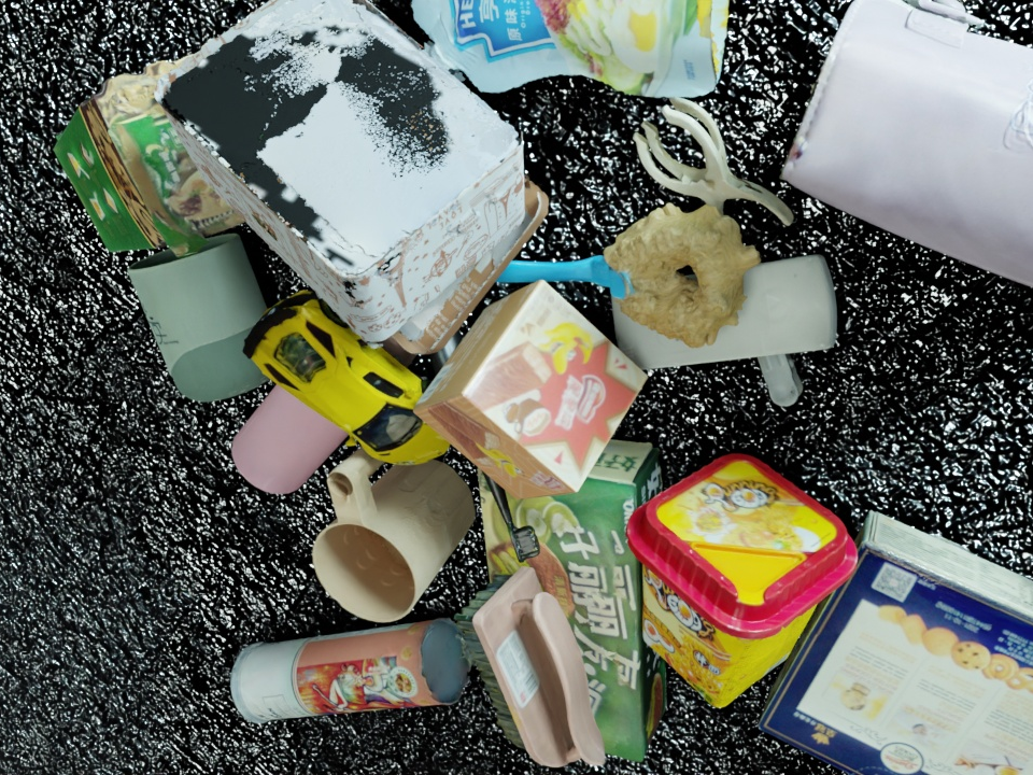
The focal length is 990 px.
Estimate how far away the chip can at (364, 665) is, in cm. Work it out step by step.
Edge pixels: (229, 685), (467, 660)
True span across the view ≈ 20.5 cm
Span in the image = √((467 − 229)² + (685 − 660)²) = 239 px
Depth = focal length × true span ÷ span in the image = 990 × 20.5 ÷ 239 = 84.9 cm
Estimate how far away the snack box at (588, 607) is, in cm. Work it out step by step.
Edge pixels: (616, 440), (624, 759)
True span across the view ≈ 23.2 cm
Span in the image = √((624 − 616)² + (759 − 440)²) = 319 px
Depth = focal length × true span ÷ span in the image = 990 × 23.2 ÷ 319 = 72.0 cm
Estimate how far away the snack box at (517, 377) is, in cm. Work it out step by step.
Edge pixels: (466, 332), (603, 451)
True span across the view ≈ 11.2 cm
Span in the image = √((603 − 466)² + (451 − 332)²) = 181 px
Depth = focal length × true span ÷ span in the image = 990 × 11.2 ÷ 181 = 61.3 cm
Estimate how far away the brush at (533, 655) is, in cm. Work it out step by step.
Edge pixels: (509, 575), (595, 766)
True span across the view ≈ 14.3 cm
Span in the image = √((595 − 509)² + (766 − 575)²) = 209 px
Depth = focal length × true span ÷ span in the image = 990 × 14.3 ÷ 209 = 67.7 cm
